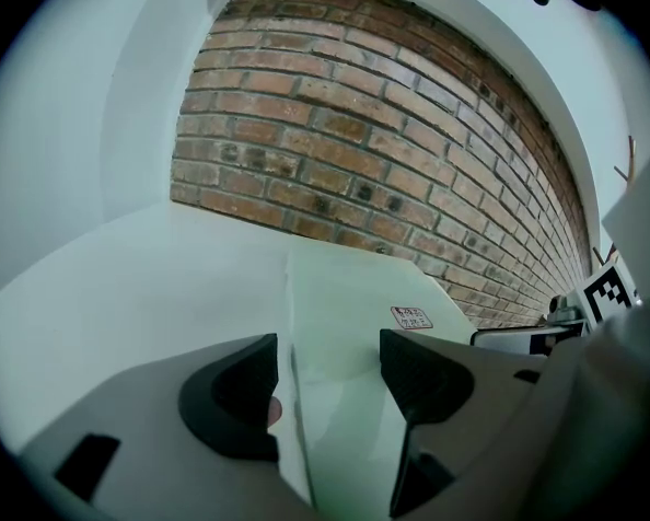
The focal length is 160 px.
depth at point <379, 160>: 311 mm
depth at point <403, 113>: 259 mm
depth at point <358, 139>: 292 mm
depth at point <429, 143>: 286 mm
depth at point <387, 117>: 266 mm
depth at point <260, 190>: 341 mm
